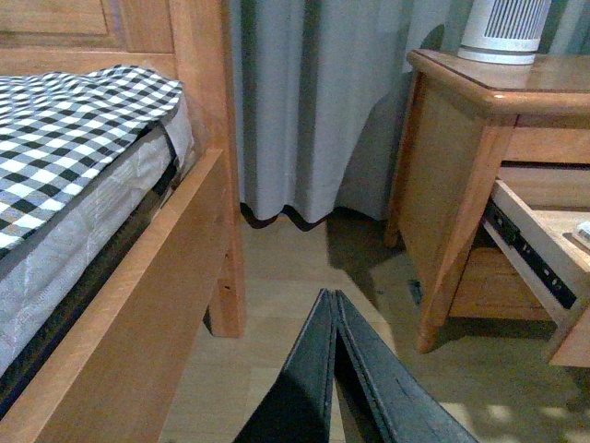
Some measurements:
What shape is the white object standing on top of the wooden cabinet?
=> Roughly cylindrical
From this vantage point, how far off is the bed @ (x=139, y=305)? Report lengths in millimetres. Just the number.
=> 266
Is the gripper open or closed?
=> It looks closed
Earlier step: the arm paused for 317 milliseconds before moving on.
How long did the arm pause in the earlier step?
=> 317 milliseconds
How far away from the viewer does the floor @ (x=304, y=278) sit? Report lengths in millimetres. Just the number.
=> 877
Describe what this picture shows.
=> A bedroom corner with a wooden-framed bed with checked bedding on the left, a grey-blue curtain at the back, a wooden cabinet with an open drawer on the right, and a dark pointed gripper at the bottom.
